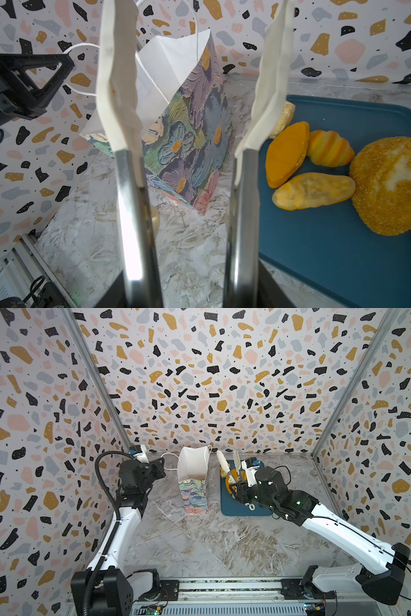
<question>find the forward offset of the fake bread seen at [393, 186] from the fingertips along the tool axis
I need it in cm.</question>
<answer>Around 15.1 centimeters</answer>
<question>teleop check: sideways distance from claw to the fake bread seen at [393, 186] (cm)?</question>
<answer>30.8 centimeters right</answer>
